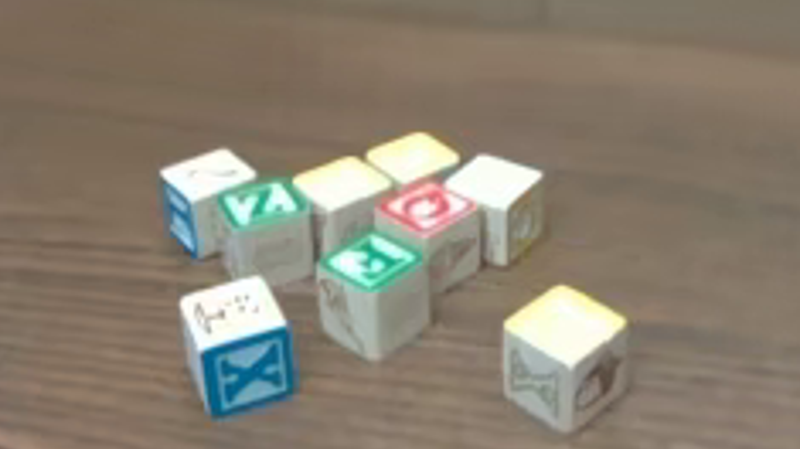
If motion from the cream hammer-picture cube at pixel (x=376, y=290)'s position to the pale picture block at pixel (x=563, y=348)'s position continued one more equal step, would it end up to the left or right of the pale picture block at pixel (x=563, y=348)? right
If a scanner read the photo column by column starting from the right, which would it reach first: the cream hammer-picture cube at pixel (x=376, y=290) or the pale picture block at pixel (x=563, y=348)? the pale picture block
